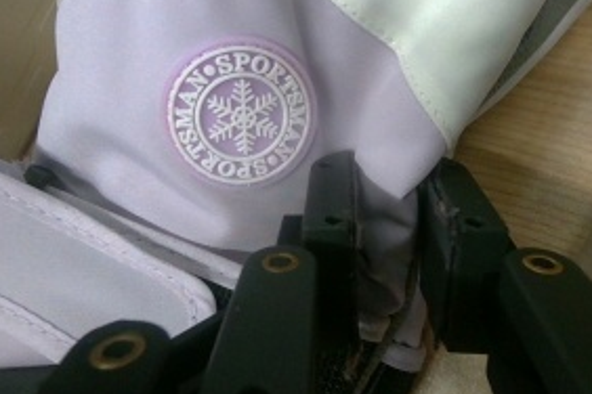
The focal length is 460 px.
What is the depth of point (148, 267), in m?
0.090
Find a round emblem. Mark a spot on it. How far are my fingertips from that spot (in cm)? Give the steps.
Where the fingertips would meet: pixel (375, 198), depth ≈ 11.2 cm
Round emblem: pixel (240, 103), depth ≈ 8.6 cm
Ahead = object depth − fingertip depth = 8.6 − 11.2 = -2.6 cm
Right of the fingertips ≈ -2.8 cm
Down from the fingertips ≈ -1.9 cm
Distance = √(ahead² + right² + down²) = √((-2.6)² + (-2.8)² + (-1.9)²) = 4.3 cm
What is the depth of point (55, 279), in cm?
9.3
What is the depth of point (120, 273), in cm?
9.1
